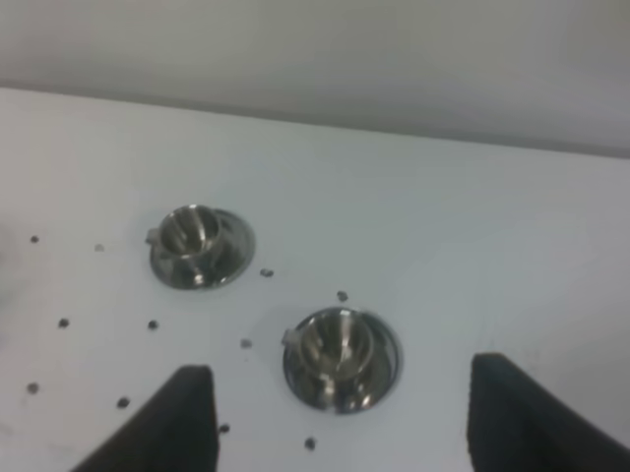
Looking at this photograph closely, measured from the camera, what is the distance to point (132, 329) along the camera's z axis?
0.54 meters

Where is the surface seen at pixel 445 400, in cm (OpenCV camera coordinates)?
(10.1, 13.0, 47.7)

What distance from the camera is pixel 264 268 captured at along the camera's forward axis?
1.872 feet

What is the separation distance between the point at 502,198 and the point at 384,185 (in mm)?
118

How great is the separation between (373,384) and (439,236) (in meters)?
0.17

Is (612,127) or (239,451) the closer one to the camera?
(239,451)

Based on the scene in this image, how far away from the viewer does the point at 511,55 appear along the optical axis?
0.61 meters

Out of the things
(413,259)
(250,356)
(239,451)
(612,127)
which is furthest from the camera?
(612,127)

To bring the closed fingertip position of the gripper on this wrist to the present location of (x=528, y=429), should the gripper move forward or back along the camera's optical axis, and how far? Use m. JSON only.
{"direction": "back", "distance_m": 0.022}

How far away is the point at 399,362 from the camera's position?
499 millimetres

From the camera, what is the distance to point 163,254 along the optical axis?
0.55 metres

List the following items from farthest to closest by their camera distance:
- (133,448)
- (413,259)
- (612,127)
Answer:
(612,127) → (413,259) → (133,448)

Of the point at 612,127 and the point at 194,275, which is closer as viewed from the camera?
the point at 194,275

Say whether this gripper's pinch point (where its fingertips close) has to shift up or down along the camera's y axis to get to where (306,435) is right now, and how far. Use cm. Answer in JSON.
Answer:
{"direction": "down", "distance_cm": 12.5}

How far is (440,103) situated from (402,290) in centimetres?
24.5

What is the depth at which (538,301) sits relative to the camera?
0.53 meters

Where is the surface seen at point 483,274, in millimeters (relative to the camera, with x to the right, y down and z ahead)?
(151, 34, 547)

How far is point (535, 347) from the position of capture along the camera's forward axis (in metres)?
0.50

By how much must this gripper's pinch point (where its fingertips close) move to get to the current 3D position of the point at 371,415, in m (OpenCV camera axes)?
(0.040, 0.111, 0.354)

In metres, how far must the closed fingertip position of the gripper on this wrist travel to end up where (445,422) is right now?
0.38

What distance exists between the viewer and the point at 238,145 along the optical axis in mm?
677

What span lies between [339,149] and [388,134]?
59 millimetres

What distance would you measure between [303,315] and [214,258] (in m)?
0.10

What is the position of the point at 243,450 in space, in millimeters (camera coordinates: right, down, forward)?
(-57, 165, 466)

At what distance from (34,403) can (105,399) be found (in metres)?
0.06

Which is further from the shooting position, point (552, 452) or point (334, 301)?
point (334, 301)

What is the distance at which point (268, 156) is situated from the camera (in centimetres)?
66.2
